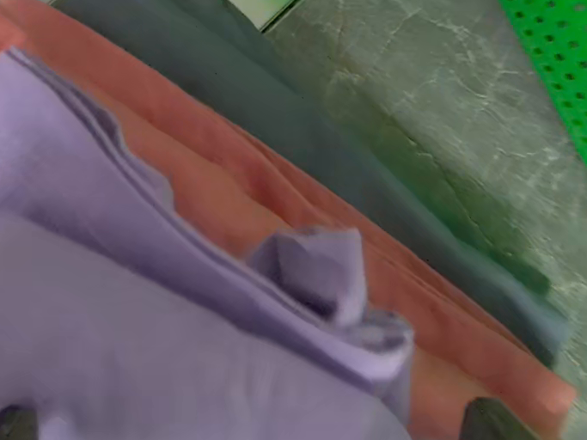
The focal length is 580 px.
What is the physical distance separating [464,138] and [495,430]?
16.2cm

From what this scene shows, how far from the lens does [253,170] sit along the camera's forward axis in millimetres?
171

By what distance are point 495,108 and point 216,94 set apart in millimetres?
120

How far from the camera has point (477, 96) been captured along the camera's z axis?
9.23 inches

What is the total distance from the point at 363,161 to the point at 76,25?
0.100m

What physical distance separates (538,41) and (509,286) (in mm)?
85

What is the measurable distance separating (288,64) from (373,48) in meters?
0.036

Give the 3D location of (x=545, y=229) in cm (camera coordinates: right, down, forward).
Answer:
(10.1, 0.1, 24.6)

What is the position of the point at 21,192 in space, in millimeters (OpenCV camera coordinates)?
(-62, -6, 128)

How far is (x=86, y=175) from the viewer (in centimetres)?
12.7

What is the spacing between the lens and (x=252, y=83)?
188 mm

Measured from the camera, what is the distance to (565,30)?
19.4 cm

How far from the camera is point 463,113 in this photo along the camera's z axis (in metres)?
0.233

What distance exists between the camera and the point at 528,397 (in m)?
0.202

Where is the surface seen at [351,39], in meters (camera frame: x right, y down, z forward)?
(0.022, -0.067, 0.219)

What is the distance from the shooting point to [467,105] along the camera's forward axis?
234 millimetres

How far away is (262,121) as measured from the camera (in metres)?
0.189
